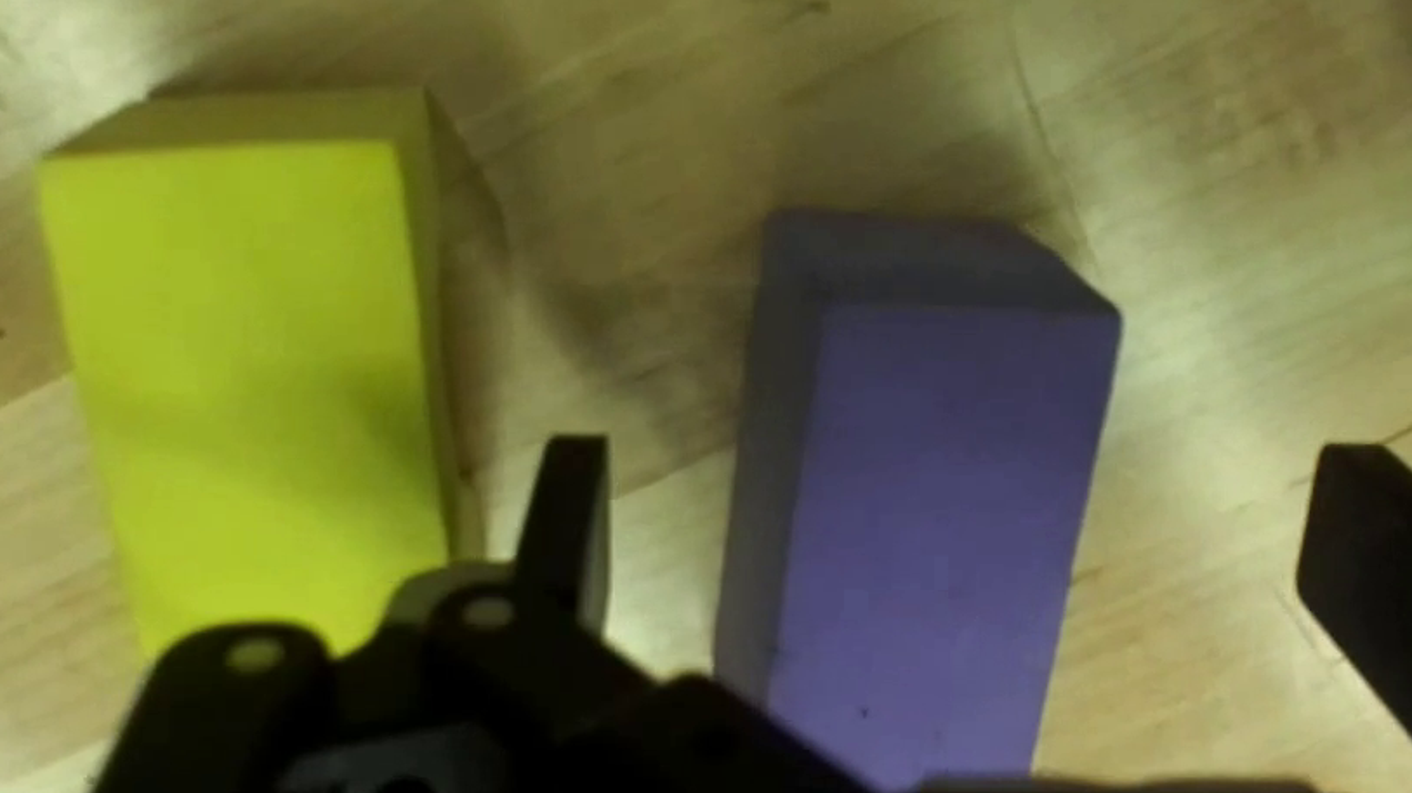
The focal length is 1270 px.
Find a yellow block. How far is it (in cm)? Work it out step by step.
Pixel: (235, 205)
Opposite edges: (75, 377), (439, 368)
Span in pixels = √((439 - 75)² + (377 - 368)²) = 364 px
Physical span ≈ 3.8 cm
Depth = focal length × physical span / span in pixels = 1270 × 3.8 / 364 = 13.3 cm
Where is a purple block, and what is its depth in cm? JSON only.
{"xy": [930, 332], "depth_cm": 14.6}
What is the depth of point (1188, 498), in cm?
20.3
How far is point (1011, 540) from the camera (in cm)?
15.9
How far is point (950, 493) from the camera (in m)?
0.16
